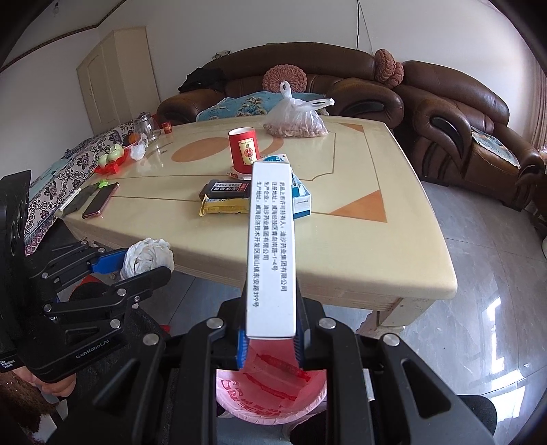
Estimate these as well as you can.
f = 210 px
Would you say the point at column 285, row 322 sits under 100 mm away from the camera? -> yes
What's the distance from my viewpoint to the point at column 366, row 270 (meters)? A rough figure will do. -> 0.25 m
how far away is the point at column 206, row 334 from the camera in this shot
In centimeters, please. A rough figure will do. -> 7 cm
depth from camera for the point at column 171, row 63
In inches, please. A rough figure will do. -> 71 in
